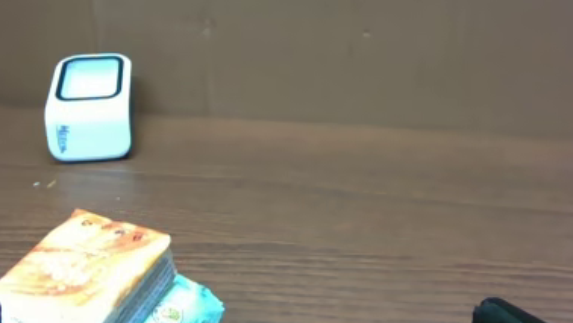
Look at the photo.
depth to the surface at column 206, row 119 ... 64.0 cm
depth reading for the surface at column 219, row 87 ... 62.4 cm
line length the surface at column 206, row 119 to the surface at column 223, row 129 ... 4.2 cm
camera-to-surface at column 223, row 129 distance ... 61.2 cm
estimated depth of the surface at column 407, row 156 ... 55.9 cm
